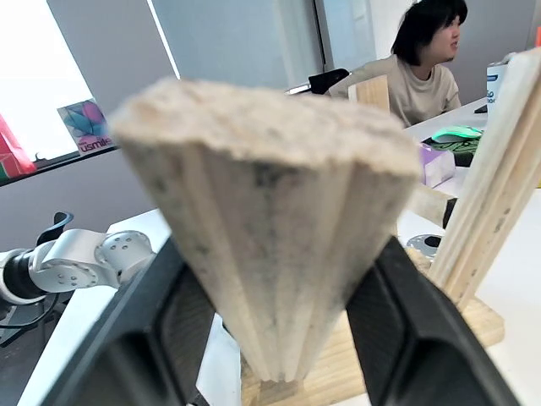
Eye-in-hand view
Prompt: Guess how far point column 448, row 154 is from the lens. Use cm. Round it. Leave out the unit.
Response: 51

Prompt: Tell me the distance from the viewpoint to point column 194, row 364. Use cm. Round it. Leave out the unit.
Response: 7

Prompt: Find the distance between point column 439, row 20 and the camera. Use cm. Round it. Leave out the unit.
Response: 89

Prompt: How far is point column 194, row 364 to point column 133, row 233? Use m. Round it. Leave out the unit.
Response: 0.26

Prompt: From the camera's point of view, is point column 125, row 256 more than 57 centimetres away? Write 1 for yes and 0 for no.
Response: 0

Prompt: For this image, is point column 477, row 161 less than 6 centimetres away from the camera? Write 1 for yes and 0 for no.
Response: 0

